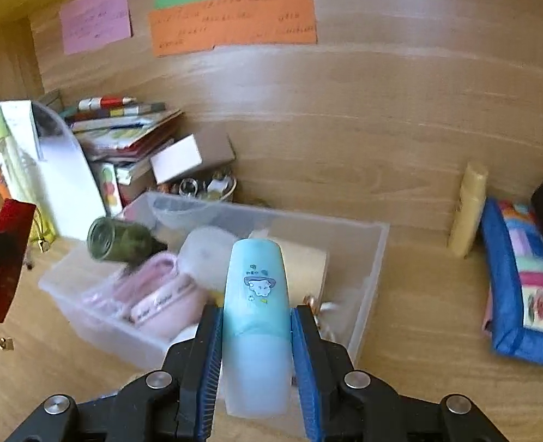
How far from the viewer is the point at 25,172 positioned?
368 mm

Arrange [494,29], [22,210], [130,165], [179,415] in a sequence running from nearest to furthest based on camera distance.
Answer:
[179,415] → [22,210] → [494,29] → [130,165]

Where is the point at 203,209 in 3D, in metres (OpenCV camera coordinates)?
(-0.067, -0.011, 0.328)

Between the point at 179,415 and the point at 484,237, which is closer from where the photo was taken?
the point at 179,415

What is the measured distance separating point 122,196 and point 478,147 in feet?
1.330

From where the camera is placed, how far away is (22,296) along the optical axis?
32.4cm

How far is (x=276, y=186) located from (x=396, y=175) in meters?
0.147

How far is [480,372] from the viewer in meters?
0.214

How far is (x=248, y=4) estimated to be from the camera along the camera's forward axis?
308 millimetres

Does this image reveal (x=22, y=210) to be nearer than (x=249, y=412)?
No

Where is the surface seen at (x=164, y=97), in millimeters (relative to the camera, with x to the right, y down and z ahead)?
(-138, -162, 406)

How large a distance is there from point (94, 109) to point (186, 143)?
0.563ft

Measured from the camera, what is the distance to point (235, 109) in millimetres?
384

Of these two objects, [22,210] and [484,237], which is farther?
[484,237]

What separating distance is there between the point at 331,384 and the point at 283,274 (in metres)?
0.062

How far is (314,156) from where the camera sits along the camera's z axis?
1.259ft

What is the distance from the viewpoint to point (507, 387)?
196mm

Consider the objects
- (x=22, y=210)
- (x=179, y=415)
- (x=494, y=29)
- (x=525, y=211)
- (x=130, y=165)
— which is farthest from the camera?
(x=130, y=165)

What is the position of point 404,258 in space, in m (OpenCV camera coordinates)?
(0.143, 0.040, 0.341)

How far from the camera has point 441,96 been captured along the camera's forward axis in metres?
0.296

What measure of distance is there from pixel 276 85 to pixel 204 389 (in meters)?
0.338

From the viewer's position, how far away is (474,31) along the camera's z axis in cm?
24.5

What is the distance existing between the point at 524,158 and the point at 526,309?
186 millimetres
